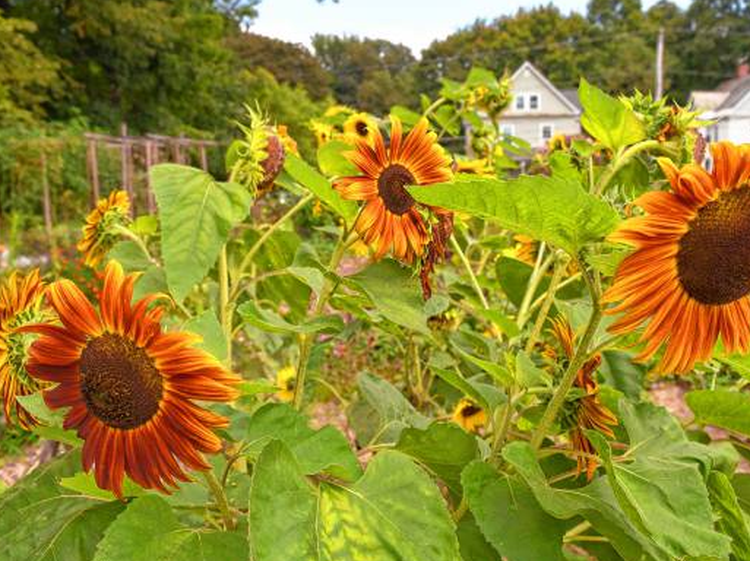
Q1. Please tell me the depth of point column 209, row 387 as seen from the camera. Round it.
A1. The camera is 77 centimetres from point column 209, row 387.

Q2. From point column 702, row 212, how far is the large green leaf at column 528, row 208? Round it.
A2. I'd say 18 centimetres.

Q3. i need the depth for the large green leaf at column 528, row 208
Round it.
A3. 75 centimetres.

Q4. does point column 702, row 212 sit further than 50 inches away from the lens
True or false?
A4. False

